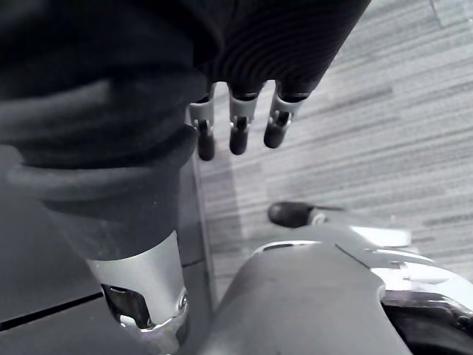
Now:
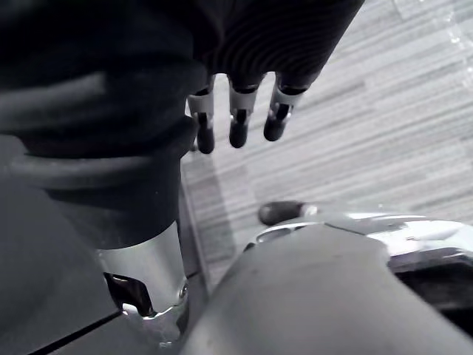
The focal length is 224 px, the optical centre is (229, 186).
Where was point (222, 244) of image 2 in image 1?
[229, 237]
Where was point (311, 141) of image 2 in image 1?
[329, 145]
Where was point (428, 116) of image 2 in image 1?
[455, 130]
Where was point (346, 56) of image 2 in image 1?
[375, 60]
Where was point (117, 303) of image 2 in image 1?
on the gripper
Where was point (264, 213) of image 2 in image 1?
[273, 212]
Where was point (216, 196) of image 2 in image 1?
[230, 190]
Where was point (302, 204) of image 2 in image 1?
[312, 208]
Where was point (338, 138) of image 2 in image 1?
[357, 144]
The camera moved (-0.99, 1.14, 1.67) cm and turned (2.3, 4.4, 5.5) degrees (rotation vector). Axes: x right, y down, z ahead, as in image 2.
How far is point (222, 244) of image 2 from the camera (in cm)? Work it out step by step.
Match in image 1: (229, 237)
Lens distortion: small
Without the rotation = (229, 237) rotated by (-2.3, -4.4, -5.5) degrees = (217, 247)
Disparity in x = 217 − 222 = -5 px, too small to triangulate
Depth by eye ≈ 59.7 cm
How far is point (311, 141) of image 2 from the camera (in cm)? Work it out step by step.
Match in image 1: (329, 145)
Lens distortion: small
Without the rotation = (329, 145) rotated by (-2.3, -4.4, -5.5) degrees = (305, 147)
Disparity in x = 305 − 311 = -6 px, too small to triangulate
Depth by eye ≈ 55.3 cm
